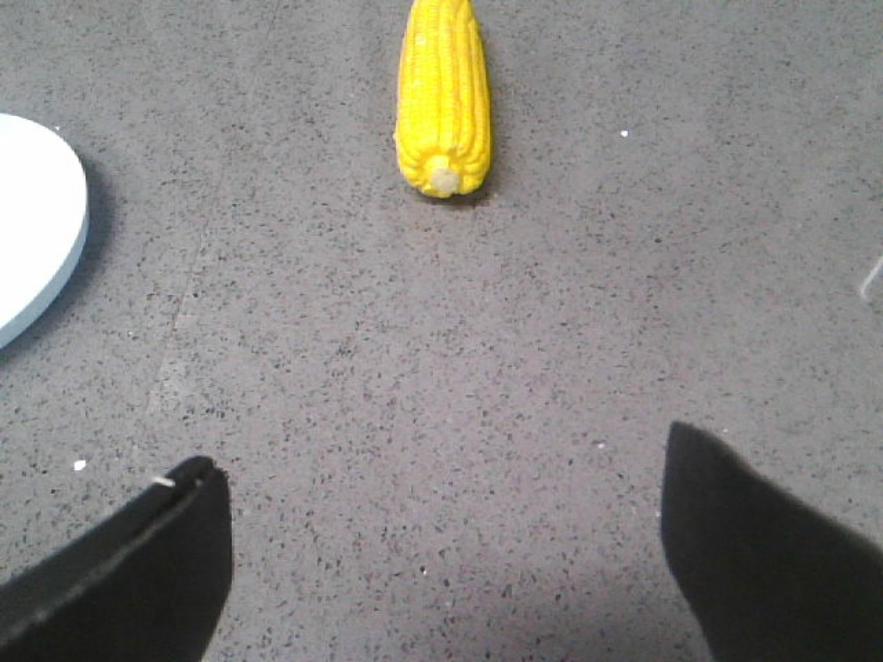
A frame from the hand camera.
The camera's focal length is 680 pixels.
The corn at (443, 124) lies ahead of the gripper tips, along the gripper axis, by 25.3 cm.
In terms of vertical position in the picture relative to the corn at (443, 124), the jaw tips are further down.
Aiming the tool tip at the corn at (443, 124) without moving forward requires 0.2 cm to the left and 4.1 cm up.
